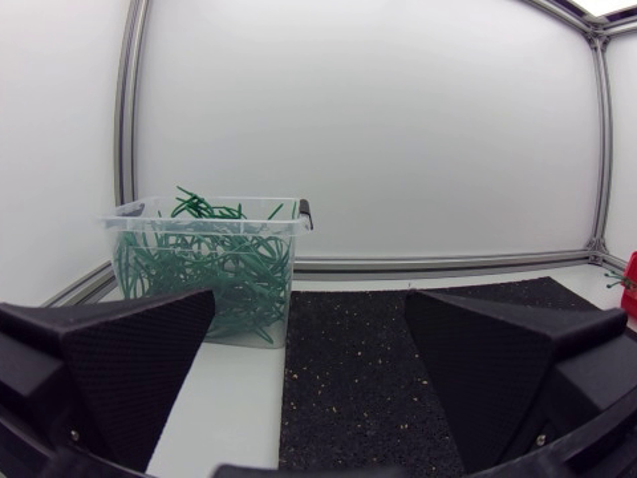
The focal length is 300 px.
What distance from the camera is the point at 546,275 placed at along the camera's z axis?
0.615 m

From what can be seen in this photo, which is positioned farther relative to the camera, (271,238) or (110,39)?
(110,39)

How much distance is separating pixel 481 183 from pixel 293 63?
502mm

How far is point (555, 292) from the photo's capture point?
48.7cm

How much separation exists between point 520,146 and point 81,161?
0.974 meters

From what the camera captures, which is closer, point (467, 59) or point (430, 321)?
point (430, 321)

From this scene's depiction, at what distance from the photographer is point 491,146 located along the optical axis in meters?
0.608

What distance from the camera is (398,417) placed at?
0.249m

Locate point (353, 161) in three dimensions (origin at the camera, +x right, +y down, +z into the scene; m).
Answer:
(0.073, -0.159, 0.601)

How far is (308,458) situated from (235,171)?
53.1 centimetres

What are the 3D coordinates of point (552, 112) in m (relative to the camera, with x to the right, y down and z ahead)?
(0.654, -0.332, 0.589)

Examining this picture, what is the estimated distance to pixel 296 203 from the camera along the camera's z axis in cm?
46.4

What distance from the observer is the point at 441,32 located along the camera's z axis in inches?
20.67

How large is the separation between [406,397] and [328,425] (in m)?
0.090

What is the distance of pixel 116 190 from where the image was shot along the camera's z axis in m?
0.533

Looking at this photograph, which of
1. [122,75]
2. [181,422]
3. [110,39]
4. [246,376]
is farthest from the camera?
[122,75]

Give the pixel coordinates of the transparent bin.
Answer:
(209, 271)

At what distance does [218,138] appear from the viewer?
57.1cm
